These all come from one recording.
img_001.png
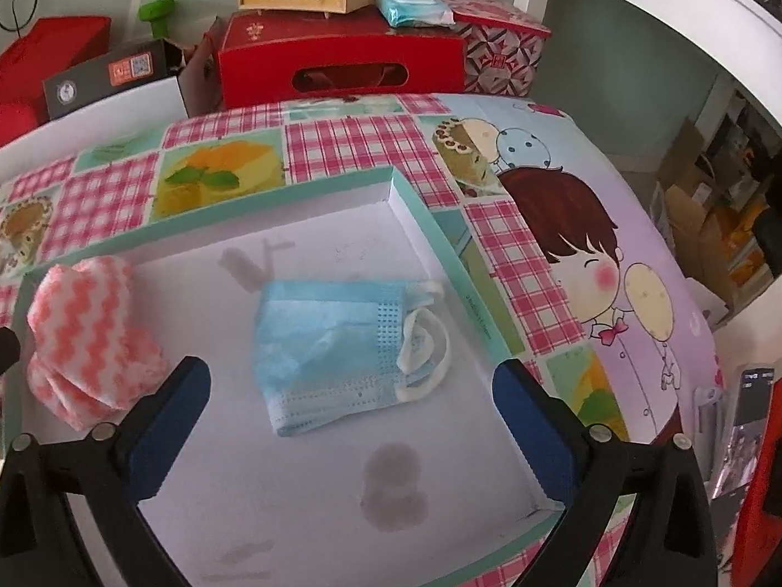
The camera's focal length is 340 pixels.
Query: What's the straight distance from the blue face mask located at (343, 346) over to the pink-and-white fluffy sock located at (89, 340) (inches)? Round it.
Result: Straight line: 5 inches.
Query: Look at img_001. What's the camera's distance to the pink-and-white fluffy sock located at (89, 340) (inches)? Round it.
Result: Maybe 5 inches.
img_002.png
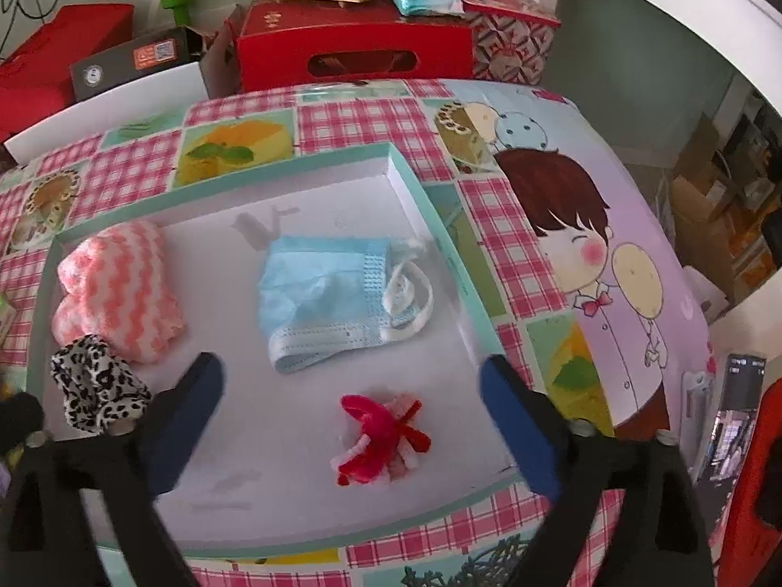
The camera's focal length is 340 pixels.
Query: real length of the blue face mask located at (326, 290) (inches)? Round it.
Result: 4 inches, roughly.
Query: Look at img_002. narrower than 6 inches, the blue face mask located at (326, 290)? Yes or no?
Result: yes
